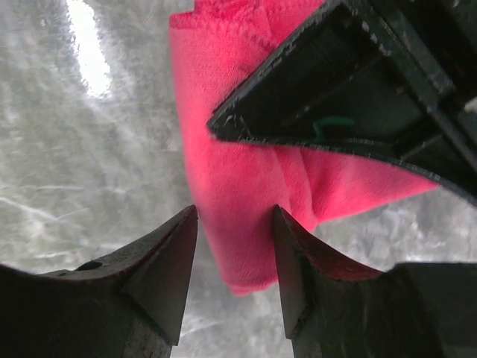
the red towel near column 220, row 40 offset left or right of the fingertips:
left 6 mm
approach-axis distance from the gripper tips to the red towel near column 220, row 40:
51 mm
